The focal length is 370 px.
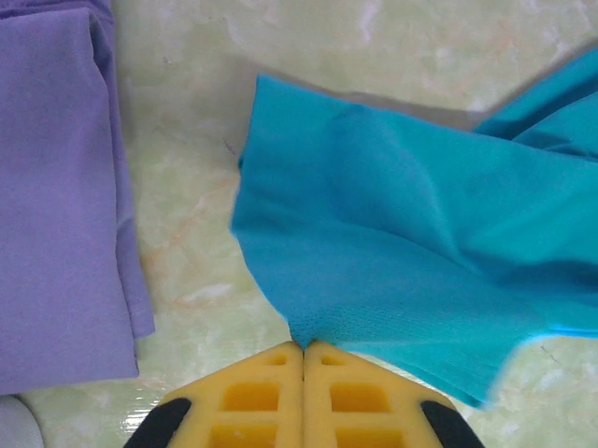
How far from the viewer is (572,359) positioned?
10.77 inches

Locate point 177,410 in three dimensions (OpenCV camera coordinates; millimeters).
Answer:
(-20, 31, 61)

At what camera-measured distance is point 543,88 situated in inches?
10.09

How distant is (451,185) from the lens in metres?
0.224

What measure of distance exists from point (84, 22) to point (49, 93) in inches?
1.44

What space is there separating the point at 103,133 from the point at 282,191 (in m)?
0.097

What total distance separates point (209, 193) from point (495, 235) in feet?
0.580

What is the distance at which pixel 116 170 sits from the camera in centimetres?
19.1

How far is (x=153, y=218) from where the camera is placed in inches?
8.46

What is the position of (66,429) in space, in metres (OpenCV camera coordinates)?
(-0.133, 0.118, 0.208)

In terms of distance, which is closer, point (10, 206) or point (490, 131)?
point (10, 206)

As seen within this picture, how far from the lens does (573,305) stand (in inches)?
9.00

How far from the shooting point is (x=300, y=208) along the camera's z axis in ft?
0.694

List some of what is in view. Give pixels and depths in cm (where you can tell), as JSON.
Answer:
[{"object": "purple t-shirt", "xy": [56, 187], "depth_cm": 17.8}, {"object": "counter", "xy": [187, 271], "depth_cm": 21.9}, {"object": "teal t-shirt", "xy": [412, 261]}]

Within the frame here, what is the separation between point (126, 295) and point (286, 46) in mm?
174

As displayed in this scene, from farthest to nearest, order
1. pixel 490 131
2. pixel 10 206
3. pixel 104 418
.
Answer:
pixel 490 131 > pixel 104 418 > pixel 10 206

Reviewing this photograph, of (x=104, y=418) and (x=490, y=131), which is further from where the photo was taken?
(x=490, y=131)

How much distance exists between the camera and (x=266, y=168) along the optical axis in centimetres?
21.6
